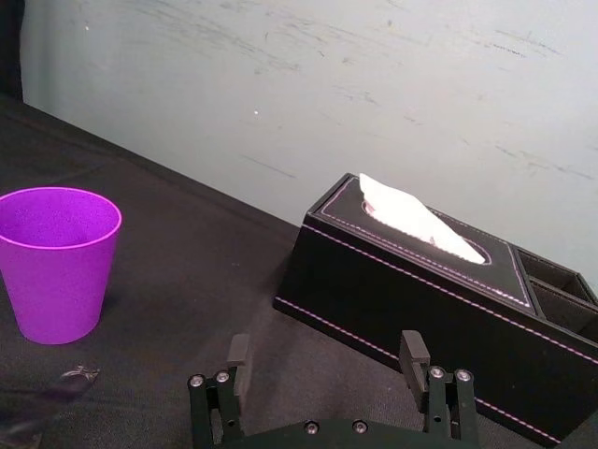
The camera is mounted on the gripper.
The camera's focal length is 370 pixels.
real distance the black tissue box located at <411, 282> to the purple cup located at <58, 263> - 21.5 centimetres
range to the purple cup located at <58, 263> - 18.5 centimetres
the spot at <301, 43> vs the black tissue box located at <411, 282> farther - the spot at <301, 43>
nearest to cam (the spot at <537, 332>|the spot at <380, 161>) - the spot at <537, 332>
